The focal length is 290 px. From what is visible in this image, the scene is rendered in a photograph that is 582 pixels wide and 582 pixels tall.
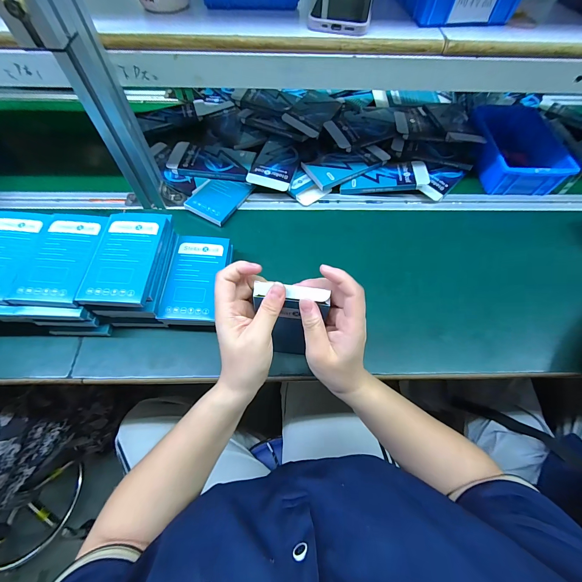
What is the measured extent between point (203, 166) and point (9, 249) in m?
0.312

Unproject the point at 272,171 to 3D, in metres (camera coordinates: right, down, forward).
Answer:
(-0.034, -0.217, 0.521)

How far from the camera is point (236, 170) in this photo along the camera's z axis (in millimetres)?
524

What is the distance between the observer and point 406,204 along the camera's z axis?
21.57 inches

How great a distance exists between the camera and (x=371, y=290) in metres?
0.463

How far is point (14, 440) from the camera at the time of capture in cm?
50.2

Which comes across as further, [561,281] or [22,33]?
[561,281]

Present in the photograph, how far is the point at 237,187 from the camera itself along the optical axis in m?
0.521

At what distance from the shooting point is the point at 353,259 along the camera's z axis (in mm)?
491

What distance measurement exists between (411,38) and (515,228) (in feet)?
1.205

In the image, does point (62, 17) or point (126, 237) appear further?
point (126, 237)

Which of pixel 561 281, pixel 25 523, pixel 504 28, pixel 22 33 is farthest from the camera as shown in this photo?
pixel 25 523

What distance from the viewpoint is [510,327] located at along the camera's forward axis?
0.429 metres

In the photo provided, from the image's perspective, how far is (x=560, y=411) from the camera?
0.670m

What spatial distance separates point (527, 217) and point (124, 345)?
2.345ft

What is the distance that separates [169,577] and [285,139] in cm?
63.5

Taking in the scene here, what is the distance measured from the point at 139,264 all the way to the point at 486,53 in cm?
50.8

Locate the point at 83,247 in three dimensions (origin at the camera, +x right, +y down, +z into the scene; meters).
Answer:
(-0.268, -0.056, 0.368)

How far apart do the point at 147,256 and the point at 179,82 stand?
0.234 metres

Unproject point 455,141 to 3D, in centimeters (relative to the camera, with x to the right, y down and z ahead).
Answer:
(30.7, -27.9, 53.3)

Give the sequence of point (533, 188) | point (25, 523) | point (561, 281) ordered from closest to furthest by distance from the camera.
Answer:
point (561, 281)
point (533, 188)
point (25, 523)

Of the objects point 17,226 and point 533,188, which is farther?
point 533,188

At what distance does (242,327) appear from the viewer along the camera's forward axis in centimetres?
27.7
